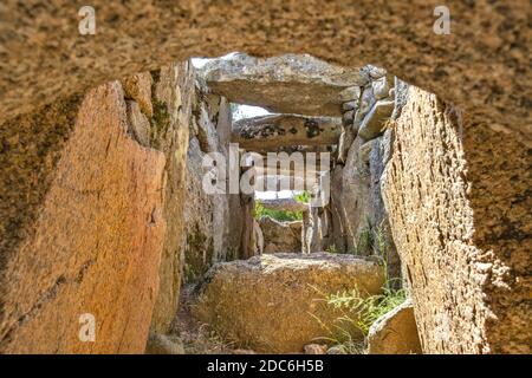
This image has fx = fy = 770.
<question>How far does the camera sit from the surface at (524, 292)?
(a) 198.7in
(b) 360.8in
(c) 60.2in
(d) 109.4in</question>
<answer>(d) 109.4in</answer>
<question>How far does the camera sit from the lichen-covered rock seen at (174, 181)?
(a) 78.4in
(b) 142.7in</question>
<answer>(b) 142.7in</answer>
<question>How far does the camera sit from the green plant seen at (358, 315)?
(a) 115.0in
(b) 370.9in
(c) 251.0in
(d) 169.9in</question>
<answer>(d) 169.9in</answer>
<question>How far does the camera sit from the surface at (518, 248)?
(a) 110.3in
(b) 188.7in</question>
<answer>(a) 110.3in</answer>
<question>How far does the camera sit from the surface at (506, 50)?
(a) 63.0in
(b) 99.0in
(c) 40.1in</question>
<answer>(b) 99.0in</answer>
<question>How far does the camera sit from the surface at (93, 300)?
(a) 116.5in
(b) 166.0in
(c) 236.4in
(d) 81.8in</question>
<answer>(a) 116.5in</answer>
